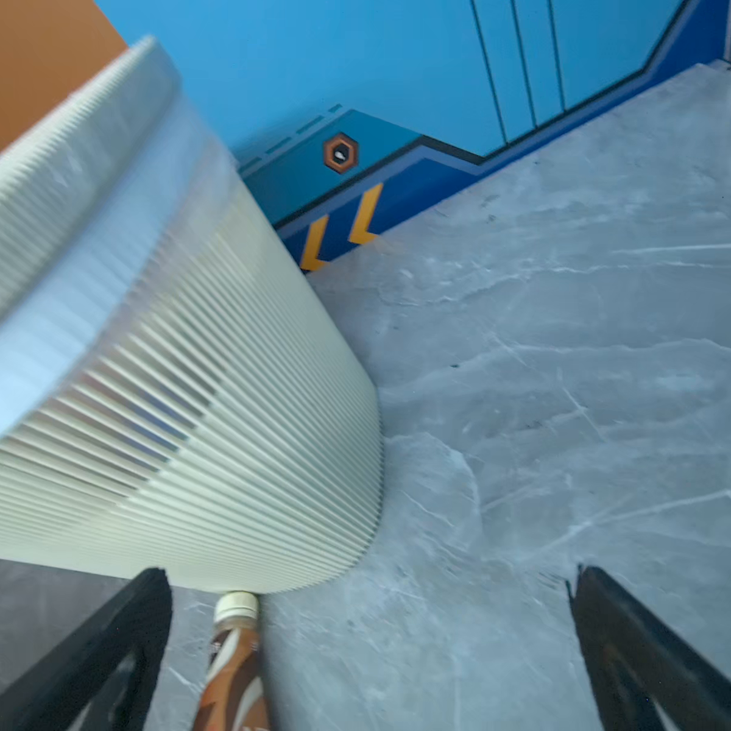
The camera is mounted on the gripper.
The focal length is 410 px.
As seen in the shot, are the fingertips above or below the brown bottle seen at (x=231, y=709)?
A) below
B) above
B)
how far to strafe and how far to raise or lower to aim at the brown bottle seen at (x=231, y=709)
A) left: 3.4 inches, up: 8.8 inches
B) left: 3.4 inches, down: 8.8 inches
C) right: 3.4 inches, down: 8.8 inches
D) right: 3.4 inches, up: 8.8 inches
B)
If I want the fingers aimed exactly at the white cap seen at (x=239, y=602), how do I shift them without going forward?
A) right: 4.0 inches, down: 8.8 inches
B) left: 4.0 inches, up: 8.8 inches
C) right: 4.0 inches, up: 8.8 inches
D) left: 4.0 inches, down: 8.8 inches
D)
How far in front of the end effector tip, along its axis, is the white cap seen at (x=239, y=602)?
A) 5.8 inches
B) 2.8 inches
A)
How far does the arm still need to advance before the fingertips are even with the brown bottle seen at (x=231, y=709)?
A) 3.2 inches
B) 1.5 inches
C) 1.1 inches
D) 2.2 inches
A)
